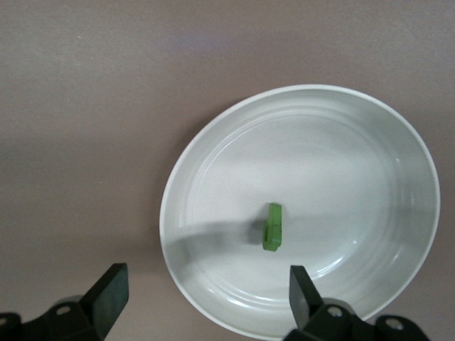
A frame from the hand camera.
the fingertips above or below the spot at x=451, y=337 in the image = above
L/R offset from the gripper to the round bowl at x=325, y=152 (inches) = right by 3
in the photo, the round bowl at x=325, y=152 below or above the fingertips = above
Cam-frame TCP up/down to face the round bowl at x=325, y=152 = up
